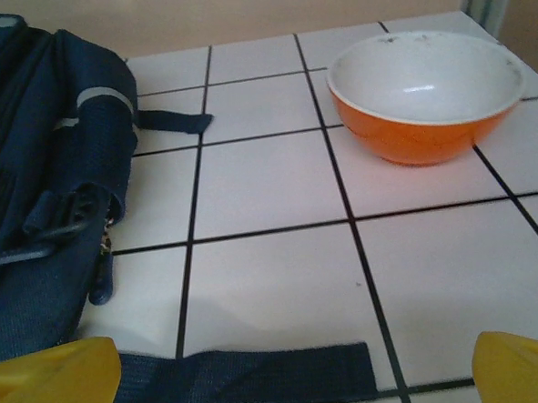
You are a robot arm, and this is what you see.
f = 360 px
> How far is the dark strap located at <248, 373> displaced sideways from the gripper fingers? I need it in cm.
left by 1.9 cm
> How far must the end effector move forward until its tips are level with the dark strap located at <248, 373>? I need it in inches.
~1.9 in
